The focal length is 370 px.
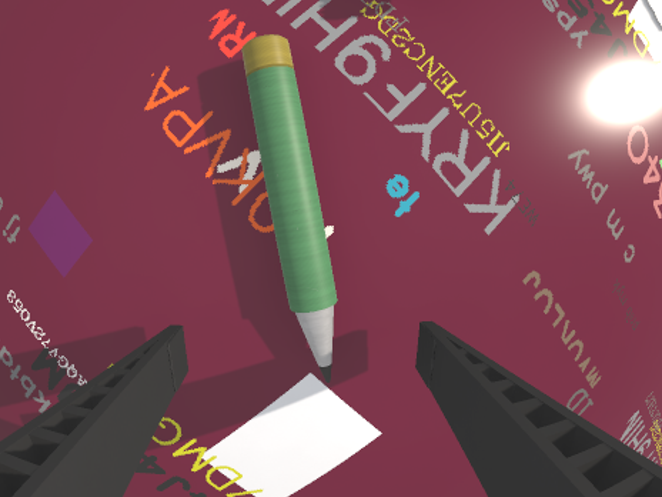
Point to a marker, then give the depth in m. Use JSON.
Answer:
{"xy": [291, 192], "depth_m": 0.110}

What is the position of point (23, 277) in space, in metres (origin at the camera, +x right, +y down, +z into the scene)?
(-0.136, 0.017, 0.122)

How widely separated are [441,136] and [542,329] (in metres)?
0.096

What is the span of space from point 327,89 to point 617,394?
0.224m

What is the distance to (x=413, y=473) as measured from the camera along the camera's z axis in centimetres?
14.9

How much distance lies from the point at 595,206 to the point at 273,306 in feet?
0.487

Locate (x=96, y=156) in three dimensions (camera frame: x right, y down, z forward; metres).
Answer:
(-0.091, -0.035, 0.118)

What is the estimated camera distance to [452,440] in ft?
0.486

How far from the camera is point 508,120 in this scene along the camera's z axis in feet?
0.423

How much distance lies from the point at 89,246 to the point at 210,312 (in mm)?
57

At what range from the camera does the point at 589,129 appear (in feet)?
0.435

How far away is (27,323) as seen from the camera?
125 millimetres

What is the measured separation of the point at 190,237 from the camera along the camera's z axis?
126mm

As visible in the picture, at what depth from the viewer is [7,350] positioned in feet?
0.415

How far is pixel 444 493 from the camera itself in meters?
0.154
